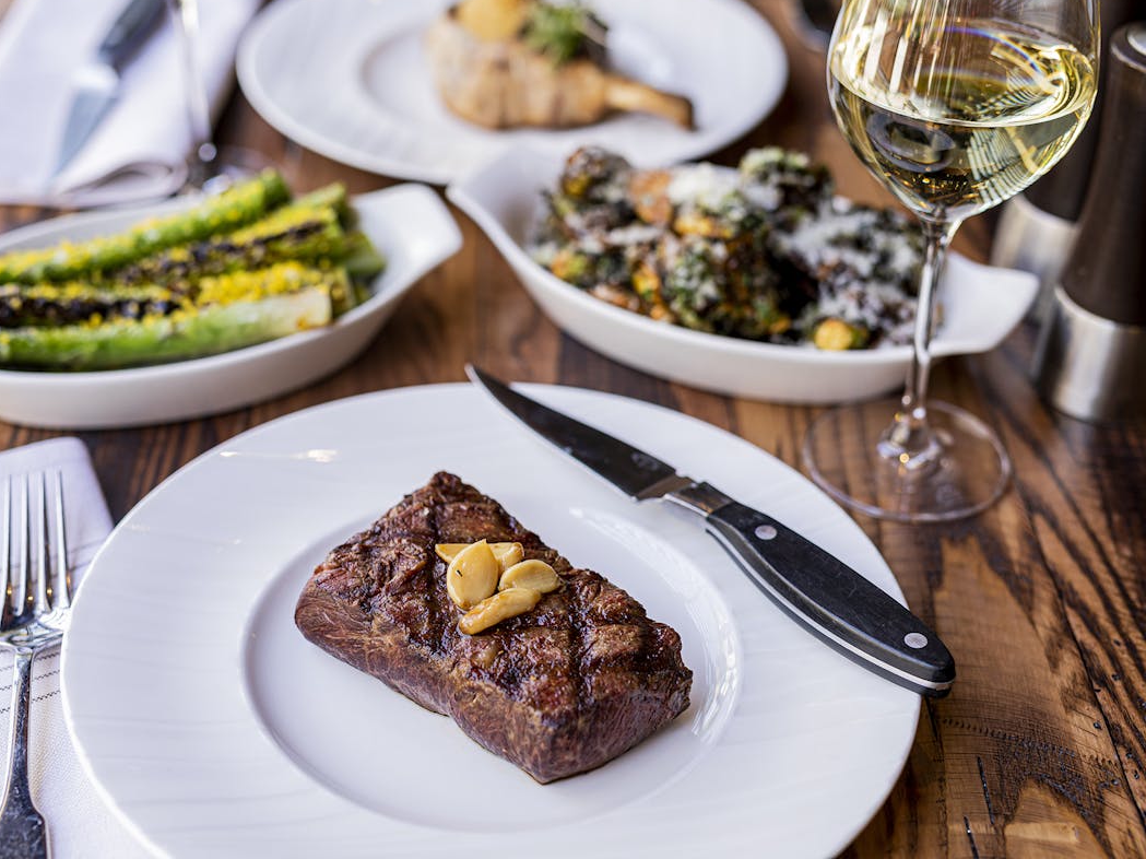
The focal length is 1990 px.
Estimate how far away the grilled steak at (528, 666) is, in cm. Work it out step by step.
Edges: (346, 539), (653, 736)
Physical size across the line of sight: about 12.0 cm
Size in pixels = sqrt((653 - 346)^2 + (736 - 539)^2) = 365 px
Depth = focal length * physical size / size in pixels = 1990 * 12.0 / 365 = 65.4 cm
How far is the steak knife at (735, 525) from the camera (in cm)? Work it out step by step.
Edges: (476, 368), (932, 694)
Physical size across the line of sight: about 19.7 cm
Size in pixels = sqrt((932 - 476)^2 + (694 - 368)^2) = 561 px
Depth = focal length * physical size / size in pixels = 1990 * 19.7 / 561 = 69.9 cm
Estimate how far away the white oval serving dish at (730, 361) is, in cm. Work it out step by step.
Edges: (448, 194), (1008, 335)
Physical size across the line of sight: about 24.4 cm
Size in pixels = sqrt((1008 - 448)^2 + (335 - 194)^2) = 577 px
Depth = focal length * physical size / size in pixels = 1990 * 24.4 / 577 = 84.2 cm
